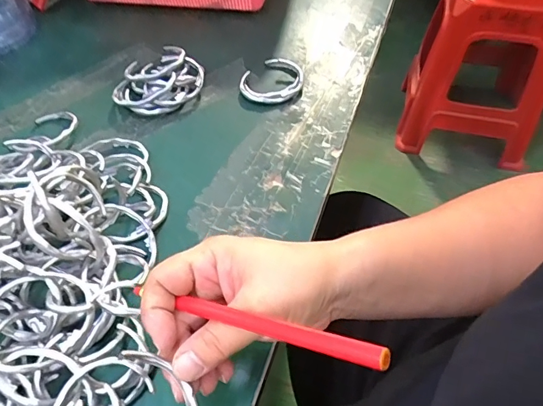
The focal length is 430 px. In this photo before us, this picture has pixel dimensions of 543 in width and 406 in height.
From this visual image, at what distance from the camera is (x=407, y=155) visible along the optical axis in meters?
1.36

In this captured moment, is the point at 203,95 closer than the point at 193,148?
No

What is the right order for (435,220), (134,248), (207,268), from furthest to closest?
(134,248), (435,220), (207,268)

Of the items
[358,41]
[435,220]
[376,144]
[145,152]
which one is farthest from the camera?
[376,144]

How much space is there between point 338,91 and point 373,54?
8.3 cm

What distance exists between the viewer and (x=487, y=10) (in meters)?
1.06

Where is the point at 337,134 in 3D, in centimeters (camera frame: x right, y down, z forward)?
(6.4, -6.6, 41.6)

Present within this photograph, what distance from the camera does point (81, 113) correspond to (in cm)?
44.4

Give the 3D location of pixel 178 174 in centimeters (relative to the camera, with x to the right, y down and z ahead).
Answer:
(-8.3, -2.5, 38.9)

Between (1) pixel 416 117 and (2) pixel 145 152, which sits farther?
(1) pixel 416 117

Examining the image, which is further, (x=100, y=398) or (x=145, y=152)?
(x=145, y=152)

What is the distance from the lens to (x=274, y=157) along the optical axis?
1.304 feet

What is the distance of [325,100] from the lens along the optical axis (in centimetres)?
44.3

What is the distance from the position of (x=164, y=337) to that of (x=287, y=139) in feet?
0.78

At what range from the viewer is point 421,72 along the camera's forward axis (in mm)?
1274

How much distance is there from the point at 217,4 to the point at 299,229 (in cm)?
33.5

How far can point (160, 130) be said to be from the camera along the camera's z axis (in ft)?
1.40

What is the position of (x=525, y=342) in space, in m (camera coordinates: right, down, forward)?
(0.112, 0.061, 0.190)

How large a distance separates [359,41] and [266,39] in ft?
0.36

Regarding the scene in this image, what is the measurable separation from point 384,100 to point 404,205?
1.492ft

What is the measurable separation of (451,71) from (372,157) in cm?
33.1

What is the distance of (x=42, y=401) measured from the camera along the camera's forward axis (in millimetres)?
258

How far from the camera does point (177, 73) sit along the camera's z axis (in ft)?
1.50
